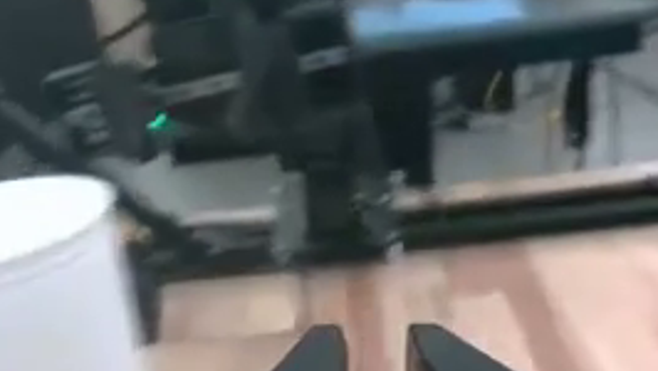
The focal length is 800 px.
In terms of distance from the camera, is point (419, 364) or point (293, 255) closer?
point (419, 364)

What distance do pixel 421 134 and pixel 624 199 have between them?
1.305 feet

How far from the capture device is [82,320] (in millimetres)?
240

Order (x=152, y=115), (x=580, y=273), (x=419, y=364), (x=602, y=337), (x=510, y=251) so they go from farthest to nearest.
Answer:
(x=510, y=251), (x=580, y=273), (x=602, y=337), (x=152, y=115), (x=419, y=364)

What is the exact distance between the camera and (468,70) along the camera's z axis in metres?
1.148

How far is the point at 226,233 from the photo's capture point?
2.756ft

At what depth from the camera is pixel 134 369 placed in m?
0.263

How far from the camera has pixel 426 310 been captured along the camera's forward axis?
2.207ft

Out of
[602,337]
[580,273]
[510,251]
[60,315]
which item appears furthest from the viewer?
[510,251]

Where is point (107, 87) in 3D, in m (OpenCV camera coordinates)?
(-0.132, -0.058, 0.475)

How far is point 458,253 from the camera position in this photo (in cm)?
77.8

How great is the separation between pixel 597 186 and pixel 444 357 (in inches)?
31.72

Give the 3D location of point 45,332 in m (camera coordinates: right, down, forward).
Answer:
(-0.084, 0.044, 0.233)

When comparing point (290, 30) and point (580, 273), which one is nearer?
point (290, 30)

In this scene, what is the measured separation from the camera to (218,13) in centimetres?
48.0

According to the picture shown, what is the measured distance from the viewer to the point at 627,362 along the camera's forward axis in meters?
0.562

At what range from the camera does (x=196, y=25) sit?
0.481 metres

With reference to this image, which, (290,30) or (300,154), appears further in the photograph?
(300,154)

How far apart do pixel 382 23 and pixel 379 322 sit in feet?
2.311

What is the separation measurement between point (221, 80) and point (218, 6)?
4.4 cm

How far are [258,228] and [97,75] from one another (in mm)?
386

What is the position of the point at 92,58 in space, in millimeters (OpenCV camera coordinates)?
(-146, -78, 490)

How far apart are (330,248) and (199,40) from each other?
0.350 meters
